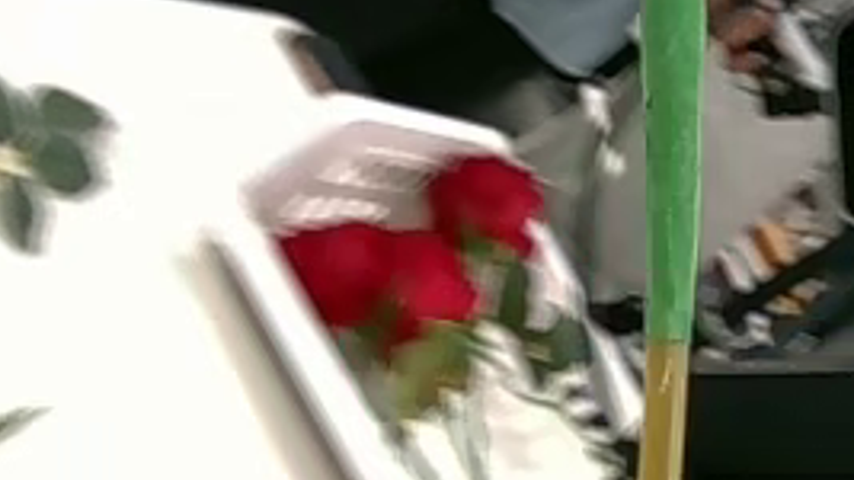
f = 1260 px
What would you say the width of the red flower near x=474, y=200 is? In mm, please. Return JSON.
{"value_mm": 83}

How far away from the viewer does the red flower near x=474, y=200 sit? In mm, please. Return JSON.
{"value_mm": 889}

